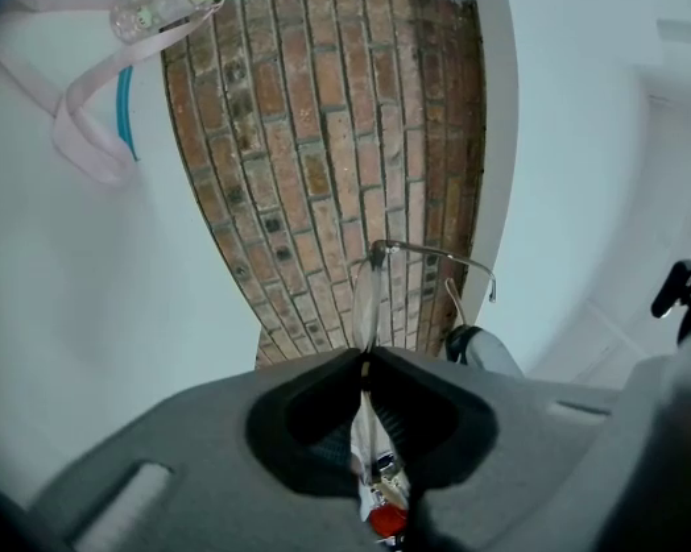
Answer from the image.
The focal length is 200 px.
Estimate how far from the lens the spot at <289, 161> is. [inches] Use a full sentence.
In camera coordinates, the spot at <289, 161> has a depth of 14.1in.
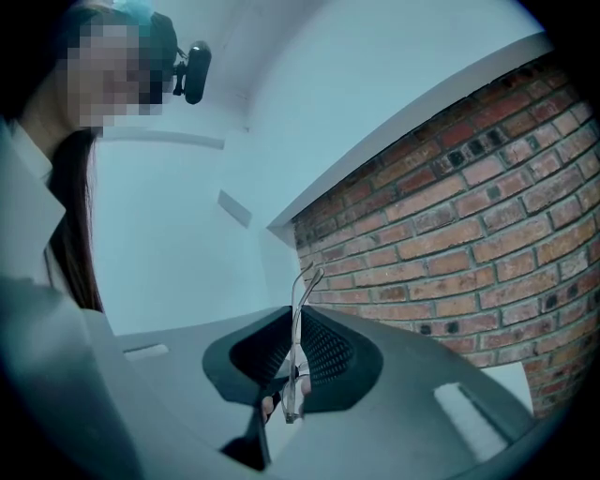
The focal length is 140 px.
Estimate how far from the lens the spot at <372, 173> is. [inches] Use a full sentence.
In camera coordinates, the spot at <372, 173> has a depth of 16.5in.
